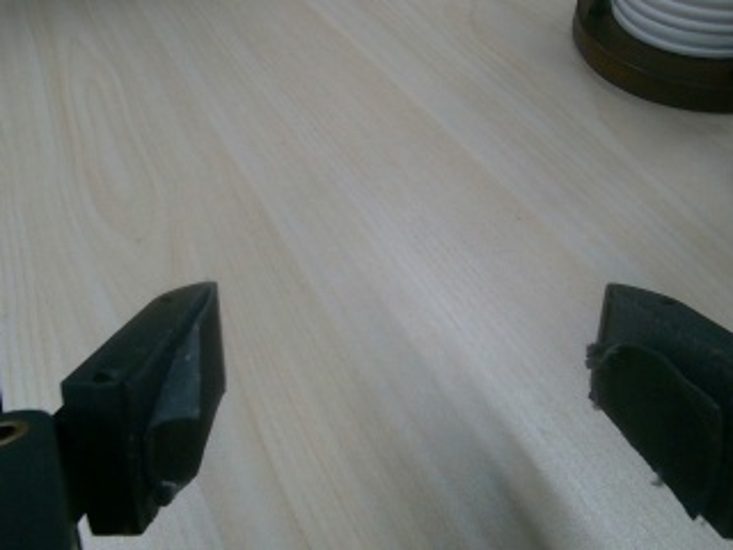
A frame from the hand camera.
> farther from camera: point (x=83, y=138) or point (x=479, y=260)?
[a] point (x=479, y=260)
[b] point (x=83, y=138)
[b]
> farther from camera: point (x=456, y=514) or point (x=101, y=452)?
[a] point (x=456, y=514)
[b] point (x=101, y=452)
[a]
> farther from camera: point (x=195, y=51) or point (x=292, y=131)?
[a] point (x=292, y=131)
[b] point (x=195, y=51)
[b]
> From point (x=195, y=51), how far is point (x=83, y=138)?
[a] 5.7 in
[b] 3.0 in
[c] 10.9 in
[b]
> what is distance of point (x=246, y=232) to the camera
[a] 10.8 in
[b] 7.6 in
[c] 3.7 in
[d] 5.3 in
[b]
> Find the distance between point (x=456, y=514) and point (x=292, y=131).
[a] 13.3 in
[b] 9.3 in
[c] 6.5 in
[c]
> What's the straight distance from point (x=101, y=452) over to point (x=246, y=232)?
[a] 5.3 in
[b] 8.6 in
[a]
